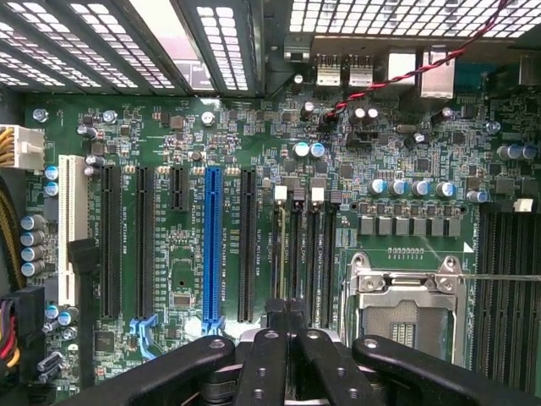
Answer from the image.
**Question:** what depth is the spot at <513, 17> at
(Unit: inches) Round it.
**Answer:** 6 inches

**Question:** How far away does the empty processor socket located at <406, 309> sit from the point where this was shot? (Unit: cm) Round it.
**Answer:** 20 centimeters

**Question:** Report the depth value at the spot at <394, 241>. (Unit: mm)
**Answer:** 202 millimeters

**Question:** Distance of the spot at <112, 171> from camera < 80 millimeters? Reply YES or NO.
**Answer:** NO

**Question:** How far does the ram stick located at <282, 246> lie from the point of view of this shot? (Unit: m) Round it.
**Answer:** 0.20 meters

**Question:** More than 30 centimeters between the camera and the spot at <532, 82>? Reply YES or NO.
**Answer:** NO

